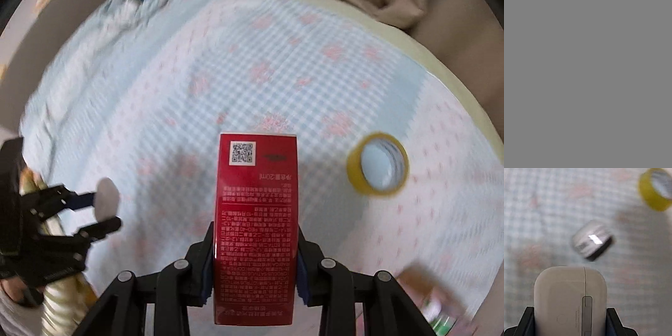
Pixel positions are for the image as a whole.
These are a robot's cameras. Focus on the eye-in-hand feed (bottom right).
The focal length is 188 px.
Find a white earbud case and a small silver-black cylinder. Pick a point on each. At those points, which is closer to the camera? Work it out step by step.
White earbud case: pixel (570, 304), depth ≈ 10.3 cm
Small silver-black cylinder: pixel (592, 242), depth ≈ 31.1 cm
Depths: 10.3 < 31.1
Closer to the camera: white earbud case
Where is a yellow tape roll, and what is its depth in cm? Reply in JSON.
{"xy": [658, 189], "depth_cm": 35.5}
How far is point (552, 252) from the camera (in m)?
0.321
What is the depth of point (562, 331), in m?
0.102
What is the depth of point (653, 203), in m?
0.376
